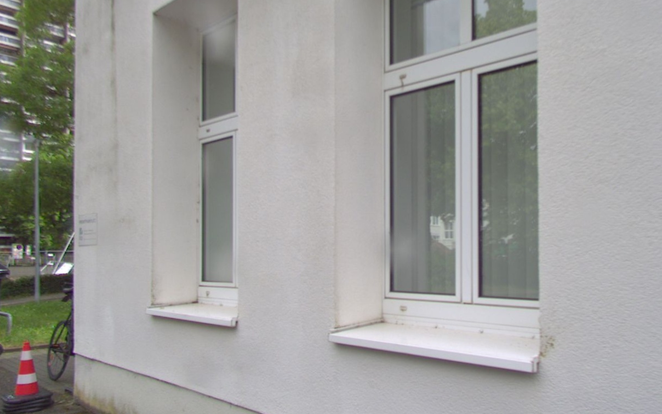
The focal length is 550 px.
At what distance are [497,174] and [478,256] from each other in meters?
0.68

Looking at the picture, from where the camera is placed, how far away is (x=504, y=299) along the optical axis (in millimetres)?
2706

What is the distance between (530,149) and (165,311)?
9.62 feet

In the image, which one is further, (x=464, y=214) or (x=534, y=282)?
(x=464, y=214)

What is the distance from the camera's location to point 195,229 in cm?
453

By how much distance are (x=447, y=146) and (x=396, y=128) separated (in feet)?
1.64

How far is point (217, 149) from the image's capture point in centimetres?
438

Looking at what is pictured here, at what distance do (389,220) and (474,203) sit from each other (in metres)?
0.50

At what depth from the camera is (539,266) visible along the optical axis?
286 cm

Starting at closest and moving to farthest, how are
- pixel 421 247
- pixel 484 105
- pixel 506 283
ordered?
pixel 484 105 < pixel 506 283 < pixel 421 247

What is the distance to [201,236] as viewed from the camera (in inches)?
179

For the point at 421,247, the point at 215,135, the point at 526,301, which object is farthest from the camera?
the point at 215,135

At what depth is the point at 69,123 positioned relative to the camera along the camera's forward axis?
59.4ft

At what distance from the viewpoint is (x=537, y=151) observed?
298 centimetres

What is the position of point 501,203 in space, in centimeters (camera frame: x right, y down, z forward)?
(102, -2, 320)

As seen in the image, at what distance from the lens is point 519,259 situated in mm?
2821

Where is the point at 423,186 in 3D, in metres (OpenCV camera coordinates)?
(0.59, -0.13, 3.40)

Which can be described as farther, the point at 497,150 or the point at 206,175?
the point at 206,175

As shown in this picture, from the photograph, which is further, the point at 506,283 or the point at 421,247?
the point at 421,247

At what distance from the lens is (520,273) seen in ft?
9.40

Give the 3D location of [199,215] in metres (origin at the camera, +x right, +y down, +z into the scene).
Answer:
(-1.07, 0.07, 4.56)

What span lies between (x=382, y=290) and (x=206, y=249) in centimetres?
198

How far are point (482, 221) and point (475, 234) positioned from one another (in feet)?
1.76
